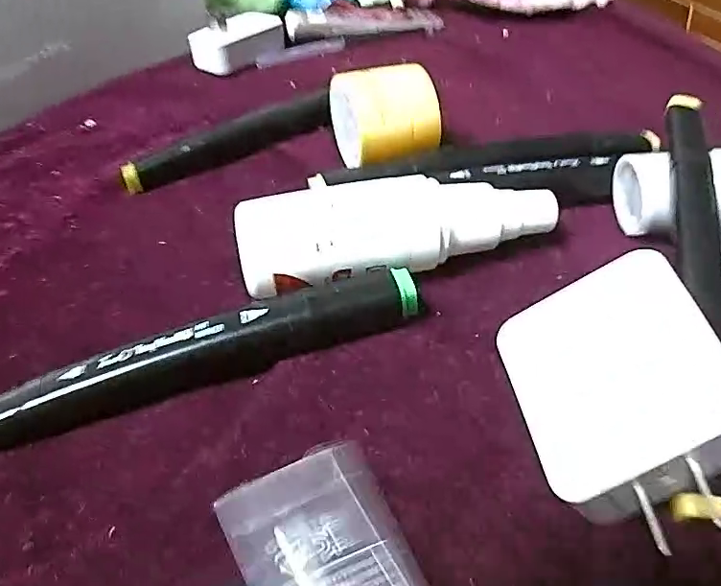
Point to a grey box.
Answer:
(11, 74)

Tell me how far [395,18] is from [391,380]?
31.1cm

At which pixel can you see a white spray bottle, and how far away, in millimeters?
[365,237], 181 millimeters

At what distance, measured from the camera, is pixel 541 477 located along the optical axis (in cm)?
13.2

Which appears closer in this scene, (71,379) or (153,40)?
(71,379)

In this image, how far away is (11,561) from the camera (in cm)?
12.8

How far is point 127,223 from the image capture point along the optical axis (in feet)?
0.767

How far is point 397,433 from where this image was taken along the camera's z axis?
0.145 meters

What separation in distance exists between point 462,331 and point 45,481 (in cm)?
13.0

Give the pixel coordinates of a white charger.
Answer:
[624, 381]

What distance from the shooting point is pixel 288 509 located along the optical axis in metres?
0.103

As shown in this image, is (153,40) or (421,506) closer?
(421,506)

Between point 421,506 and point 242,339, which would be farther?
point 242,339

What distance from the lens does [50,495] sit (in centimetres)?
14.2

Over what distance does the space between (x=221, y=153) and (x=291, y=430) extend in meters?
0.157

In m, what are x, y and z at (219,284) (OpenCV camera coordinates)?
(-0.048, -0.004, 0.196)

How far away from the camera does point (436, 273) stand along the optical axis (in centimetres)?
18.8

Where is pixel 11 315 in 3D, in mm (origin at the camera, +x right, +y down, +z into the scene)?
(-137, 0, 204)

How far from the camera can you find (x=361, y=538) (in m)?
0.095

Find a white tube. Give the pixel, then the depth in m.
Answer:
(654,194), 0.185 m
